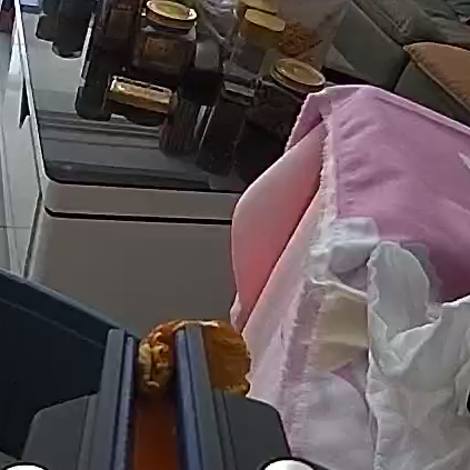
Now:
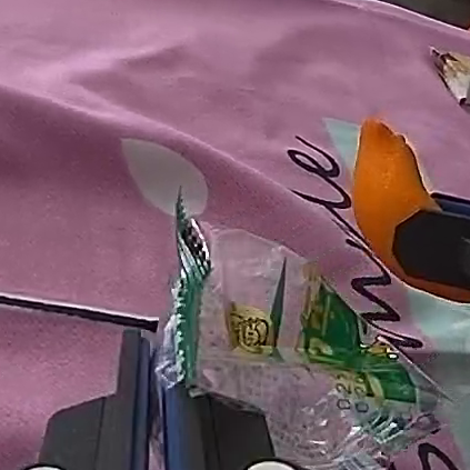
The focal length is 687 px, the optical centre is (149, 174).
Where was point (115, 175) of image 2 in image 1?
out of view
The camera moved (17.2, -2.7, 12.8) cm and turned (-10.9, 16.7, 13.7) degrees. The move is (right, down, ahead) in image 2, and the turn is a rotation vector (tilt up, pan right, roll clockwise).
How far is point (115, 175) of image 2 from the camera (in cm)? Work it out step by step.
Match in image 1: out of view, so can't triangulate
Depth: about 24.1 cm
